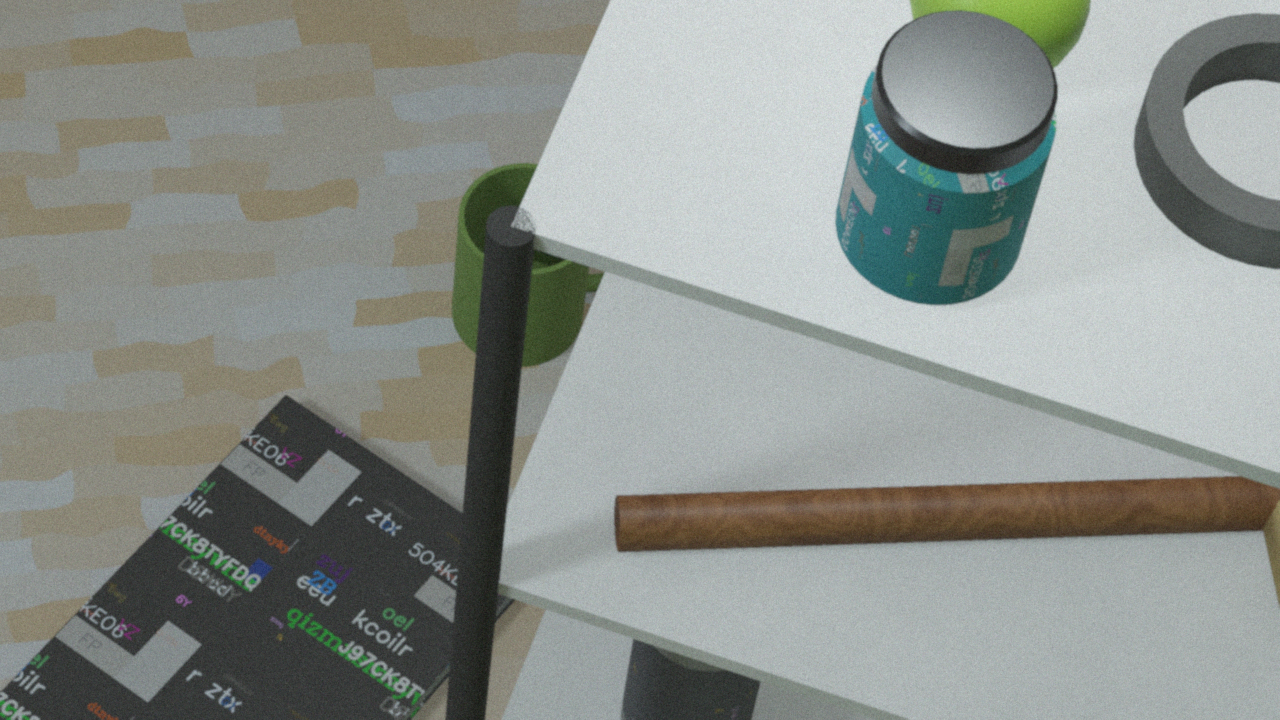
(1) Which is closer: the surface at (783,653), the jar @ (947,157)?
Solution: The jar @ (947,157)
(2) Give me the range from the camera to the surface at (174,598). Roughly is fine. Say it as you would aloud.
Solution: One hundred seventy-nine centimetres
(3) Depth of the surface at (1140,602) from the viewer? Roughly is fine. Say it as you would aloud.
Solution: One hundred fifty-four centimetres
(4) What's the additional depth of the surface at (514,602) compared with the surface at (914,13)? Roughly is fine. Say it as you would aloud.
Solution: Forty-nine centimetres
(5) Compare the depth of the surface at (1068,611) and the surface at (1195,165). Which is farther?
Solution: The surface at (1068,611)
